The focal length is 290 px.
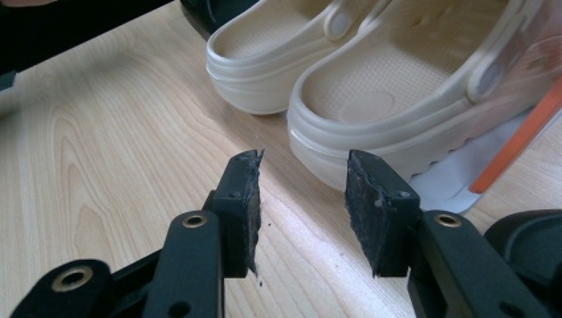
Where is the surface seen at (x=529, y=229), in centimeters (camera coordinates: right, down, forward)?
(12.0, 3.4, 13.8)

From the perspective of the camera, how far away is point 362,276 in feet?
0.53

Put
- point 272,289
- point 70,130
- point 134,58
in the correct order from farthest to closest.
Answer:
point 134,58 → point 70,130 → point 272,289

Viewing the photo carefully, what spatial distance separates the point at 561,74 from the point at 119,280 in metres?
0.26

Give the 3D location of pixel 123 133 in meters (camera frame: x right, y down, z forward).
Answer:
(-0.154, -0.025, 0.282)

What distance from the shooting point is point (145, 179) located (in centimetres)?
23.9

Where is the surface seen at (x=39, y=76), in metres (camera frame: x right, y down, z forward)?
(-0.332, -0.114, 0.394)

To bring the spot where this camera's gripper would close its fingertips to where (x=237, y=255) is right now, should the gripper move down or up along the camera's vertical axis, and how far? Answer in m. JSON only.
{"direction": "down", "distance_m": 0.019}

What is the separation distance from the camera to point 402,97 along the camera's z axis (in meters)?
0.18

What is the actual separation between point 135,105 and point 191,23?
0.17 meters

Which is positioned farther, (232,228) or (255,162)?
(255,162)

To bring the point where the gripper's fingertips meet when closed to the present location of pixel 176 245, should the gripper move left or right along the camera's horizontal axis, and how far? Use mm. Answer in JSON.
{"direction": "left", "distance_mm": 31}

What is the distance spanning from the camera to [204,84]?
1.013ft

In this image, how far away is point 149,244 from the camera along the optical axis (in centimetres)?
20.0

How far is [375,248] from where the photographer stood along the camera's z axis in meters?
0.08

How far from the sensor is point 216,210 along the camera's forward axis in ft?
0.25

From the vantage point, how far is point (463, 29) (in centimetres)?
22.9

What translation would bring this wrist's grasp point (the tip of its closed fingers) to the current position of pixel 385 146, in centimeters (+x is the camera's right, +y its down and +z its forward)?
(4.5, -1.3, 3.5)

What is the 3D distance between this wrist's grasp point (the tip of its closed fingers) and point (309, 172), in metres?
0.10

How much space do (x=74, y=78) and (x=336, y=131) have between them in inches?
14.91

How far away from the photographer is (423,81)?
0.19 m

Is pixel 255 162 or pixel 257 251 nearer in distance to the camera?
pixel 255 162

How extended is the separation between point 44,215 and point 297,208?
0.688 feet

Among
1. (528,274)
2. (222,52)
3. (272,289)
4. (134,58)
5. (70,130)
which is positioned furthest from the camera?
(134,58)

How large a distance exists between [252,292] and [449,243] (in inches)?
5.22

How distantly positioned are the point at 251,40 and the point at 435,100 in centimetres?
16.4

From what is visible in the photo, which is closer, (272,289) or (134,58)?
(272,289)
